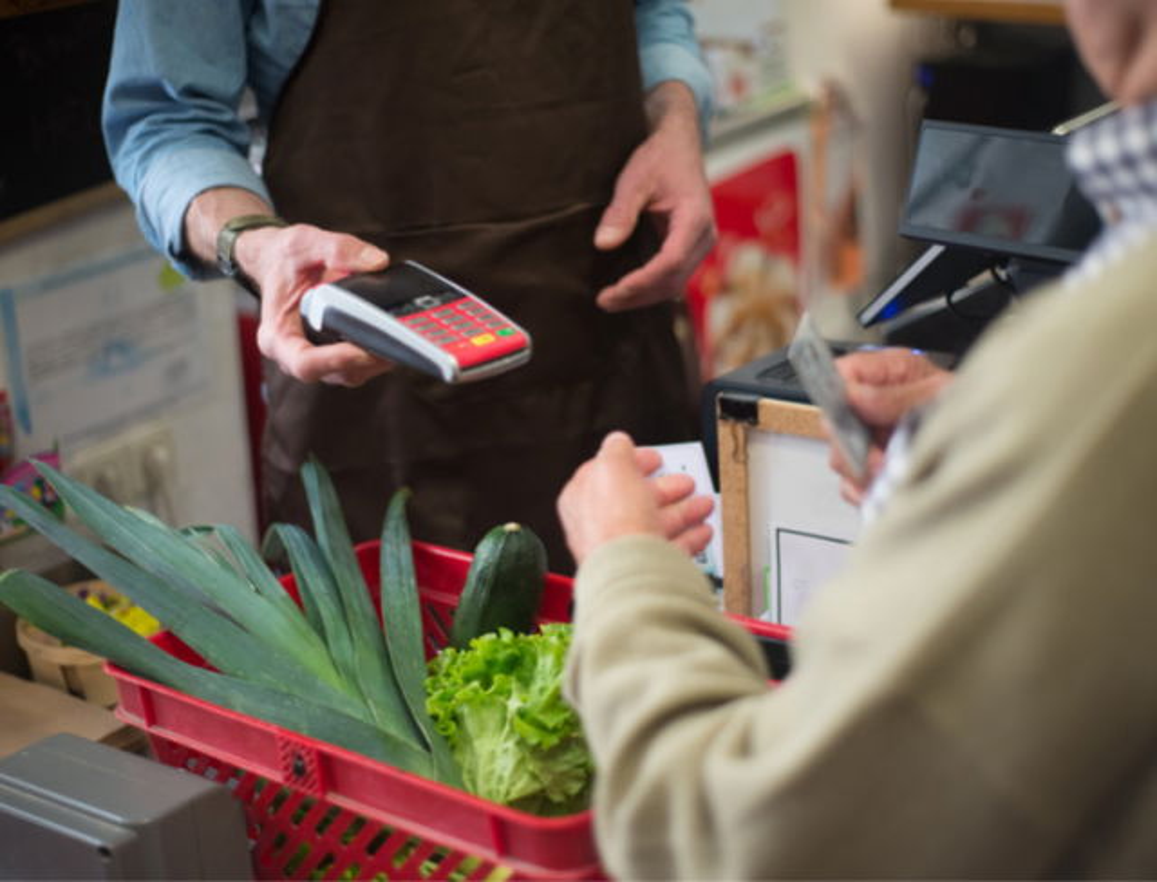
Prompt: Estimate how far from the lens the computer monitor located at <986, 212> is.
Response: 182 cm

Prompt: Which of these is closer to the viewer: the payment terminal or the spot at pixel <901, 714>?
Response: The spot at pixel <901, 714>

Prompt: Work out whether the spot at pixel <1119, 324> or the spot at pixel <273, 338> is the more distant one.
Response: The spot at pixel <273, 338>

